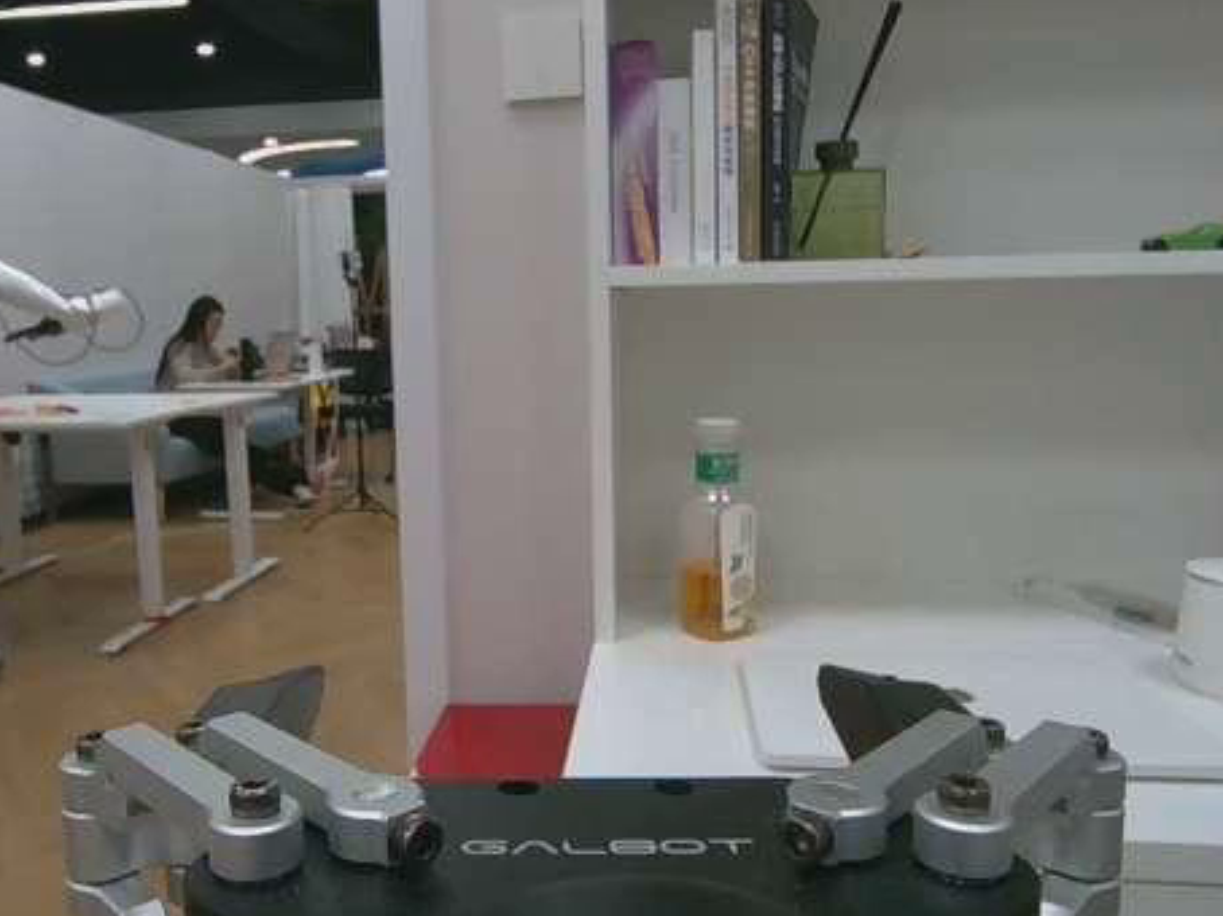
the bottle at <715, 569> size along longest axis: 204 mm.
true width of the bottle at <715, 569>: 69 mm.
